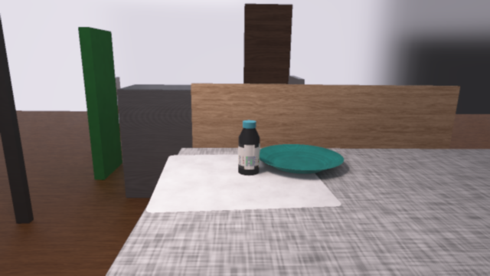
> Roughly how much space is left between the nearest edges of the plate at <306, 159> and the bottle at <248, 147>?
0.6cm.
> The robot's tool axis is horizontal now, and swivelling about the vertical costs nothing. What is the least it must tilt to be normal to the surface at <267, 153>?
63°.
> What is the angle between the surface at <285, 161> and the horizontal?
0°.
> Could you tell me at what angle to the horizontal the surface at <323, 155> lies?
26°.
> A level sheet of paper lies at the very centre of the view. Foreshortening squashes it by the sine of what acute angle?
14°.
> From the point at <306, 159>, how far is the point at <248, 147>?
20.2cm.
